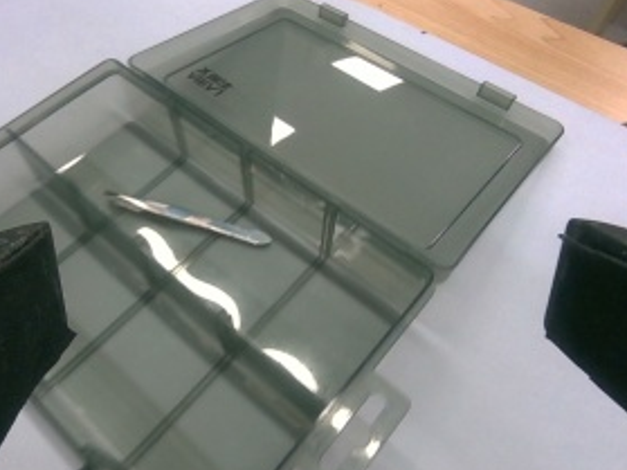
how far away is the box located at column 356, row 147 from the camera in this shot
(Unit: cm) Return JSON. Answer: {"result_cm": 26.9}
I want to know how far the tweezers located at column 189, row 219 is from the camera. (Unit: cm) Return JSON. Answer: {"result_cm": 24.1}
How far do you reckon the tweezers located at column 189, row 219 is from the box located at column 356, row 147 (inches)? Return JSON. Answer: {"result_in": 3.8}
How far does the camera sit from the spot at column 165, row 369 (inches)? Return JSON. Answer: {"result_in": 7.9}
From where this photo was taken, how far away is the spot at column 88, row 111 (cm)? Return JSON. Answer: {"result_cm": 25.4}
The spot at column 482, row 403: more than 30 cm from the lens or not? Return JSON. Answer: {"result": false}
